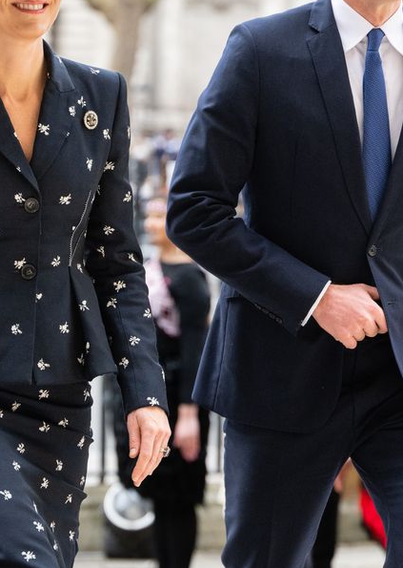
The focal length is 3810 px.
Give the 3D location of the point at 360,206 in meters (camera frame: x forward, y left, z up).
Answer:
(7.75, -0.32, 0.16)

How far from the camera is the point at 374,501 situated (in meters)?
7.77

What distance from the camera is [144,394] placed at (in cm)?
742

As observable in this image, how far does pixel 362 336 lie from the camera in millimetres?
7555

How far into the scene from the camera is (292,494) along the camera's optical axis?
7.88 m

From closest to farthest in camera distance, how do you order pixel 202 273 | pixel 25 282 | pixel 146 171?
pixel 25 282 < pixel 202 273 < pixel 146 171

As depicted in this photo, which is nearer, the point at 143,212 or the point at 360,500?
the point at 360,500

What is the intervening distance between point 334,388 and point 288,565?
419 millimetres

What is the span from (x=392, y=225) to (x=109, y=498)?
1113cm

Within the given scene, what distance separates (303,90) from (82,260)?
2.12 feet

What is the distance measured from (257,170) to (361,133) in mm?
252

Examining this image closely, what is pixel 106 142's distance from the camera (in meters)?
7.46

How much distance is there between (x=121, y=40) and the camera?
54303 mm

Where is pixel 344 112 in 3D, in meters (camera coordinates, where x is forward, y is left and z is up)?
(7.76, -0.29, 0.35)

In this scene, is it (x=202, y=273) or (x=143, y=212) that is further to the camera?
(x=143, y=212)

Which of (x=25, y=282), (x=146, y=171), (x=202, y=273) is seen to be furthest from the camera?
(x=146, y=171)

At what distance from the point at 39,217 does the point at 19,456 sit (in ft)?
1.55

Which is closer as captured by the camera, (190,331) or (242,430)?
(242,430)

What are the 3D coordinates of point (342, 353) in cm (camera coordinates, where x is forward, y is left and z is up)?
(781, -29, -14)

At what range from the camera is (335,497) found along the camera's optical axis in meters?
17.3

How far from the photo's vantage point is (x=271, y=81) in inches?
307

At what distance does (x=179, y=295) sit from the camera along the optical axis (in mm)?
16209

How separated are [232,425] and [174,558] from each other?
886 cm
